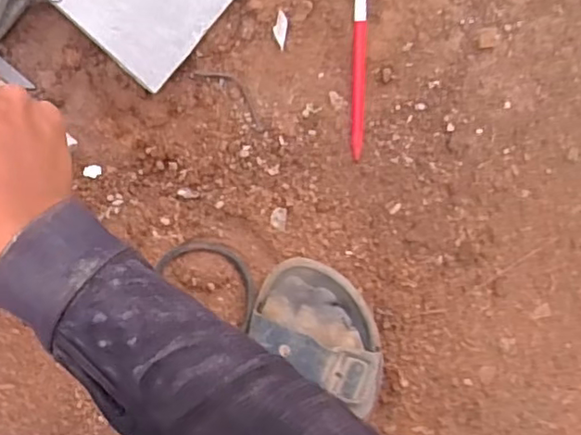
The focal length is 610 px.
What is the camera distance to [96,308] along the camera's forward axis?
0.844 ft

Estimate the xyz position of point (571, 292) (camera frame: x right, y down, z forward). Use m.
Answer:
(0.238, 0.066, 0.593)

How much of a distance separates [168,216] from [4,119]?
0.221m

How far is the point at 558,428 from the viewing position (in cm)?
61.0

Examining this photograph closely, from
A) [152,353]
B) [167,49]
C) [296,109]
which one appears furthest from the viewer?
[296,109]

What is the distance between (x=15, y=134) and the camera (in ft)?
0.912

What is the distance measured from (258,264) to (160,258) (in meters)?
0.083

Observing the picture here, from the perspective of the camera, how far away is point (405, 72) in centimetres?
52.1

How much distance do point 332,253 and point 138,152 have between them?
0.184 m

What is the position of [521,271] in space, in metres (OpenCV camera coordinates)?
(0.192, 0.046, 0.576)

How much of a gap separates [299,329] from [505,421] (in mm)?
236

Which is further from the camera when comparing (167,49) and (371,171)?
(371,171)

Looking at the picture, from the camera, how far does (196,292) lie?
1.619ft

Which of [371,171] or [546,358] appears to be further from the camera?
[546,358]

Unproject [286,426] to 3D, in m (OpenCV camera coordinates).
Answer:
(-0.004, 0.087, 0.260)

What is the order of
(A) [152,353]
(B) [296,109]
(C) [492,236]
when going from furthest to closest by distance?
(C) [492,236] > (B) [296,109] > (A) [152,353]

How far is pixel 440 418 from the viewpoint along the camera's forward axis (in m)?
0.567

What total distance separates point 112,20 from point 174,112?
0.087 metres

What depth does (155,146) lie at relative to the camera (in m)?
0.483

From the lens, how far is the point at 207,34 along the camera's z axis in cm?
47.1

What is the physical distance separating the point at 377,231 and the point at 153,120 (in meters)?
0.208

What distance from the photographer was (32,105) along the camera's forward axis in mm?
294

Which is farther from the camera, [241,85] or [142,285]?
[241,85]
